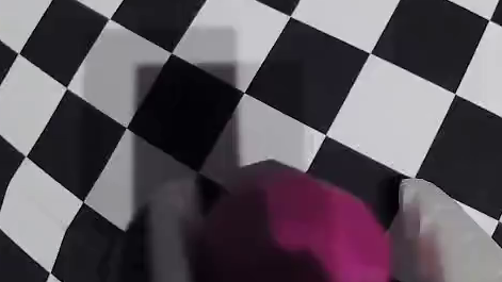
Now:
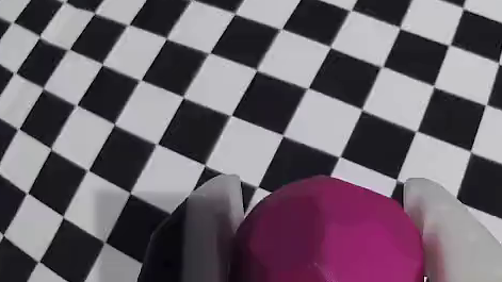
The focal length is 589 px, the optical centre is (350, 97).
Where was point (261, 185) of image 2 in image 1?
[373, 55]
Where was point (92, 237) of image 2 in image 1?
[107, 123]
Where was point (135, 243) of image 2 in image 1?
[172, 132]
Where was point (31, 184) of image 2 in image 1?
[27, 43]
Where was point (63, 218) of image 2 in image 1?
[66, 92]
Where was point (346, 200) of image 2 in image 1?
on the gripper
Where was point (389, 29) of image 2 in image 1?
out of view
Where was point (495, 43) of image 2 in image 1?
out of view
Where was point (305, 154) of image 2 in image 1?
[438, 17]
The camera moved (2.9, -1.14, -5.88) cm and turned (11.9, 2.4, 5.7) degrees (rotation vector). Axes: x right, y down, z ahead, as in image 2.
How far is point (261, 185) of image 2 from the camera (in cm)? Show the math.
Match in image 1: (373, 55)
Lens distortion: small
With the camera's turn undone = (373, 55) rotated by (-11.9, -2.4, -5.7) degrees = (350, 177)
Disparity in x = 350 - 261 = 89 px
Pixels from centre = 350 - 350 = 0 px
Depth = (focal length * move right - pixels from centre * move ahead) / disparity = (589 * 2.9 - 0 * (-5.88)) / 89 = (1708.1 - 0) / 89 = 1708.1 / 89 = 19.2 cm
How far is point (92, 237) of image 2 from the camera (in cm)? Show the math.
Match in image 1: (107, 123)
Lens distortion: too large to triangulate
Estimated depth ≈ 17.7 cm
